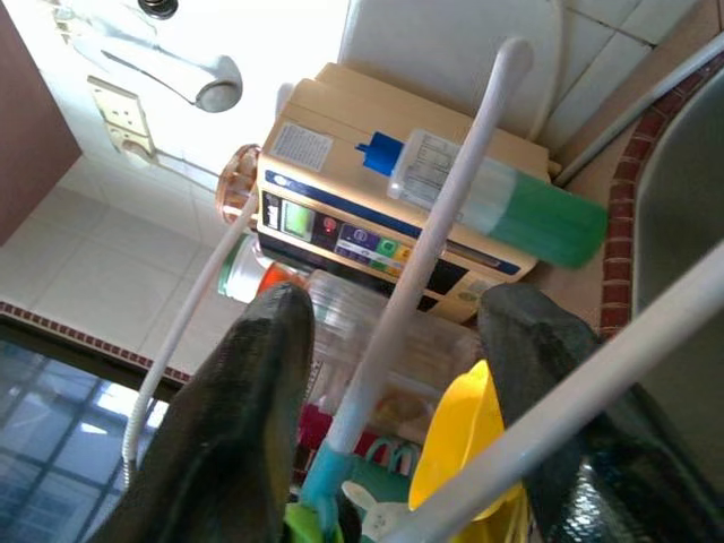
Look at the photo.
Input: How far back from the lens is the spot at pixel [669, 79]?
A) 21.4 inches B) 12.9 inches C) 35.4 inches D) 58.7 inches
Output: B)
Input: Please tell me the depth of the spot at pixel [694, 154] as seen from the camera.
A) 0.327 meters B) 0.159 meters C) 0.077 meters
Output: A)
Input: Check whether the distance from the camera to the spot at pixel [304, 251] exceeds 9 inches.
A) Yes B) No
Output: A)
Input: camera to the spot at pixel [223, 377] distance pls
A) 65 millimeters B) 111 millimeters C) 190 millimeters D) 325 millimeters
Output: A)
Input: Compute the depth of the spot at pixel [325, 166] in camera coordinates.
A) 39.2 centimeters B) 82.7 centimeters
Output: A)
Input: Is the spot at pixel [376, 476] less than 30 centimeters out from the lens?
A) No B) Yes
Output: A)
